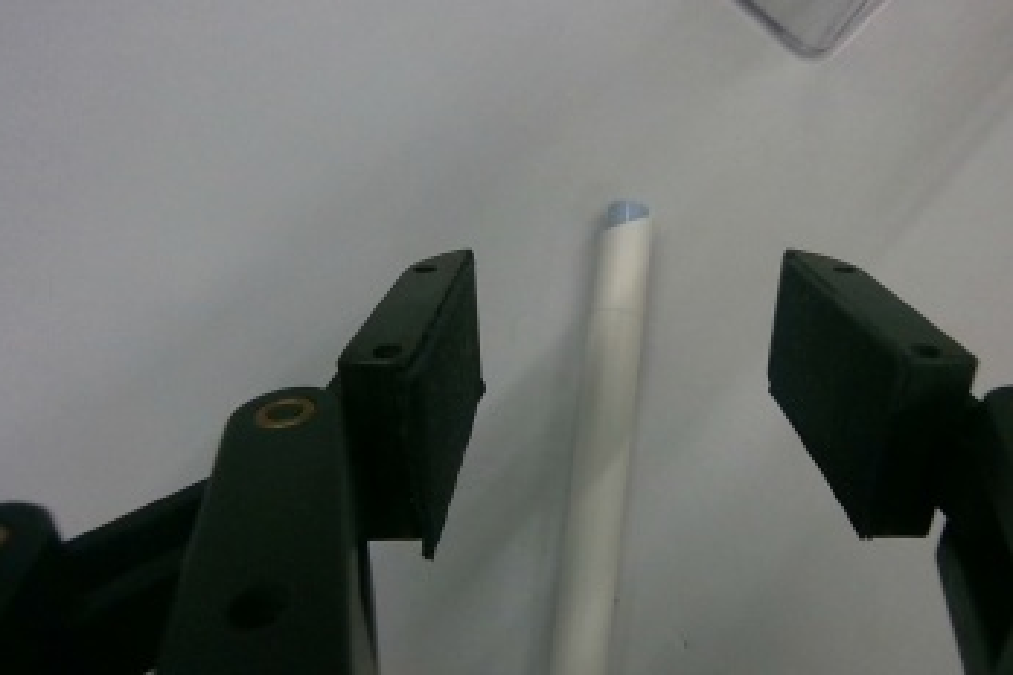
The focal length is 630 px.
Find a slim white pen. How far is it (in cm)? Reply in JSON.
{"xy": [621, 277], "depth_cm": 15.0}
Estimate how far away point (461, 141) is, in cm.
16.6
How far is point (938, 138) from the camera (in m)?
0.179
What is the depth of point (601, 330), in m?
0.148
